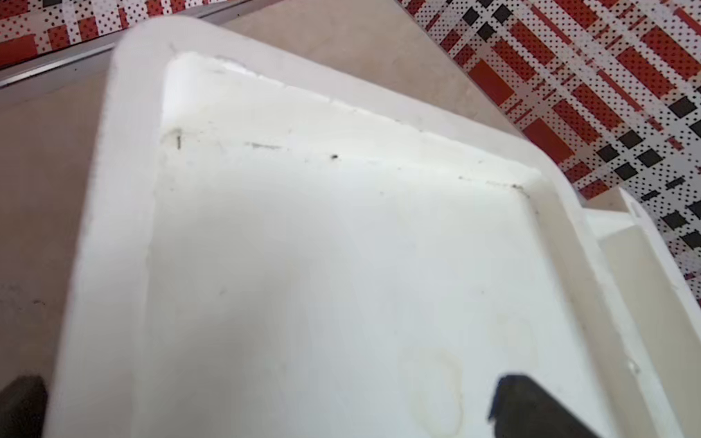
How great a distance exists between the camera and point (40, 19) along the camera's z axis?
0.38 meters

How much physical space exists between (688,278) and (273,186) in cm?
75.9

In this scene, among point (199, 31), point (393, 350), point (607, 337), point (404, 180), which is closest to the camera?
point (199, 31)

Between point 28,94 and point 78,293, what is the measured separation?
0.39m

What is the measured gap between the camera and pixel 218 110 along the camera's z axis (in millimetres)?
137

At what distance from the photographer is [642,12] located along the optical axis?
59.8cm

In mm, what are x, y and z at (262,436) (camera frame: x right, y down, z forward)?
(-22, 47, 118)

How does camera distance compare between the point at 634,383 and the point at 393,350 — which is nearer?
the point at 393,350

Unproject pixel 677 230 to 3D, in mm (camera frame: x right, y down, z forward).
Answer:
(423, 5, 716)

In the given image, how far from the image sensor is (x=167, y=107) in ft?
0.41

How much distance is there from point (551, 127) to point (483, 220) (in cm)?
58.8

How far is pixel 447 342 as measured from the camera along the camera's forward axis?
0.17m

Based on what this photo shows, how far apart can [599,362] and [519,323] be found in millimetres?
42

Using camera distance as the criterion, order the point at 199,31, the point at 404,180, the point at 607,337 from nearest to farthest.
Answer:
the point at 199,31 < the point at 404,180 < the point at 607,337

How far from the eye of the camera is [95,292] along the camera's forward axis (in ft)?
0.27

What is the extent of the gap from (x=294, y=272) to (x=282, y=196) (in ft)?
0.08

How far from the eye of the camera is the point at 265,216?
144mm

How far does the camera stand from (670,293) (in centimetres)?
30.9

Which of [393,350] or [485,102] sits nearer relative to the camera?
[393,350]

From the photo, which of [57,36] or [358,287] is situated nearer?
[358,287]

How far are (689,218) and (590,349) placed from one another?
586 millimetres

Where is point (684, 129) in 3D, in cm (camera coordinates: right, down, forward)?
(40.1, -11.1, 64.4)

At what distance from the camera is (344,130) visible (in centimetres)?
16.6
